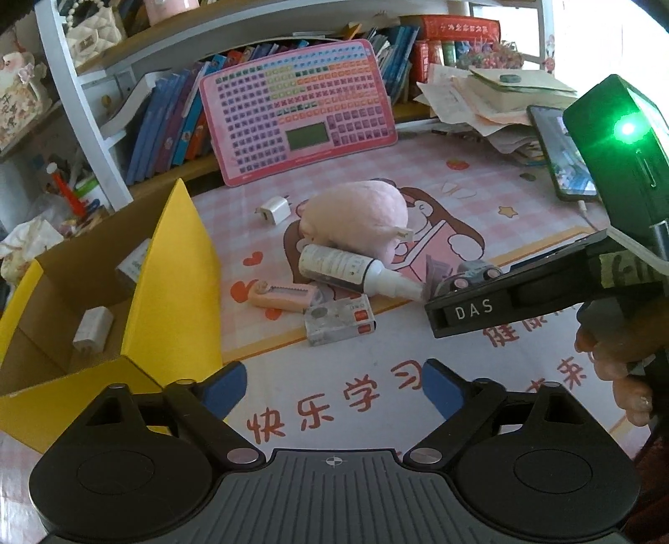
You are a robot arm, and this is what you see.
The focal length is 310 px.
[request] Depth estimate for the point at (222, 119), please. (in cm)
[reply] 44.9 centimeters.
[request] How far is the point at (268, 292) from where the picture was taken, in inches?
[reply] 11.2 inches.
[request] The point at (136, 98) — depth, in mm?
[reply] 391 millimeters.
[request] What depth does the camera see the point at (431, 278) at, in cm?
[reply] 24.0 centimeters.
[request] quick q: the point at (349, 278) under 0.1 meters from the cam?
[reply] No.
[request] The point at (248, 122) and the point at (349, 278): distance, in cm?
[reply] 37.0 centimeters.
